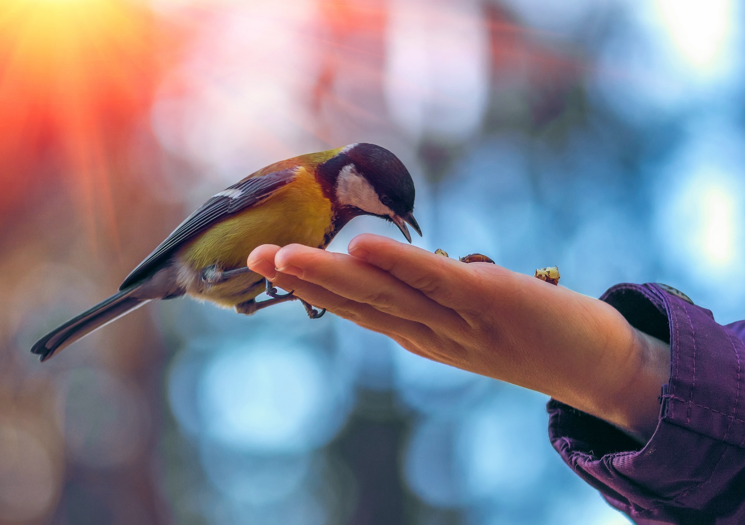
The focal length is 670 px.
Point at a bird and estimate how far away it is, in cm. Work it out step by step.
Pixel: (249, 226)
Edge pixels: (31, 349), (401, 164)
Apparent size = √((401 − 31)² + (349 − 164)²) = 414 px
Actual size ≈ 12.8 cm
Distance = focal length × actual size ÷ apparent size = 670 × 12.8 ÷ 414 = 20.7 cm
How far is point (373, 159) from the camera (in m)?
0.209
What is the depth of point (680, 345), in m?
0.164
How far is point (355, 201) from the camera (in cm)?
20.9
